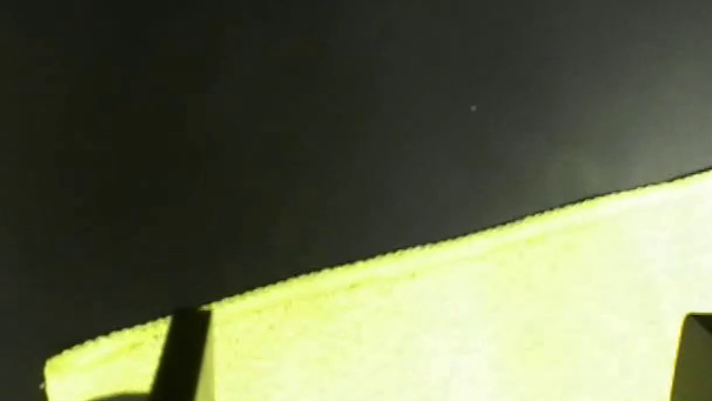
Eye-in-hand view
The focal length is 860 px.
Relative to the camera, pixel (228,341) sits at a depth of 8 in.
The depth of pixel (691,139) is 9 in.
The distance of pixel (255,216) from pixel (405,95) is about 2 in.
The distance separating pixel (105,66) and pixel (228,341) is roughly 3 in.
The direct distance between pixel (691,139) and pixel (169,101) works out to 6 in.
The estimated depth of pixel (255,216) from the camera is 8 in.
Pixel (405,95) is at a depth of 8 in.
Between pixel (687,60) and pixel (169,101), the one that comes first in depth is pixel (169,101).
